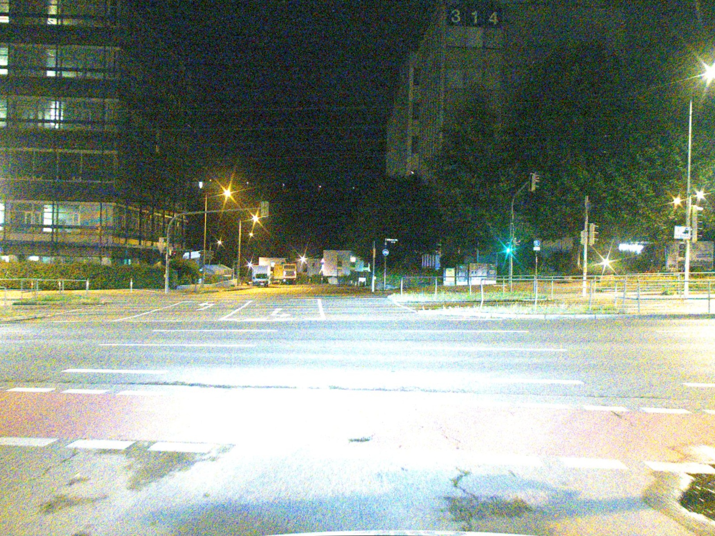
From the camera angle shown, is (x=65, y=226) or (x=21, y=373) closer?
(x=21, y=373)

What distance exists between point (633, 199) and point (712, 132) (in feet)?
20.8

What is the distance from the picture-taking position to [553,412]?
8.01m

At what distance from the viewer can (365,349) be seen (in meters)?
13.7

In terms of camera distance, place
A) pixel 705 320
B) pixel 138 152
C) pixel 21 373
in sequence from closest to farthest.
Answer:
1. pixel 21 373
2. pixel 705 320
3. pixel 138 152

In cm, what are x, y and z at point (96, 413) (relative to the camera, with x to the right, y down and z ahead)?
(-270, 144, 754)

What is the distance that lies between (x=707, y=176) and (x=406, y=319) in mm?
33693

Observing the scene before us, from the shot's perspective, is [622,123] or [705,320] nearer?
[705,320]

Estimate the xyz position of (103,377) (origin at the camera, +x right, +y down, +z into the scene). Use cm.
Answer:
(-353, 145, 1008)

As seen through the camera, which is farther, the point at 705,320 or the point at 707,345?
the point at 705,320

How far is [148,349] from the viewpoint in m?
13.5

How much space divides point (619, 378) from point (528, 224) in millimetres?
49966

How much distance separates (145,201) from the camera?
200 feet

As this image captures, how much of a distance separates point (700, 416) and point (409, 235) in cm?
4703

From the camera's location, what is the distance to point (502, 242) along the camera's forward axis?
48.0 m

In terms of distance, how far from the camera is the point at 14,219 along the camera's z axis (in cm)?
5629

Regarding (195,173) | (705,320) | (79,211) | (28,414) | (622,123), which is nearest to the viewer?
(28,414)

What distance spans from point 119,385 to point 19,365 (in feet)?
9.18

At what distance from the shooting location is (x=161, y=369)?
10918 mm

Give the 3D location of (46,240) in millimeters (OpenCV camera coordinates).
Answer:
(-23995, -2006, 56224)

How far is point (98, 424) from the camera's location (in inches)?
278

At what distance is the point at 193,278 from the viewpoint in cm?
6531

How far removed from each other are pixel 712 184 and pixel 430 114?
90.2ft
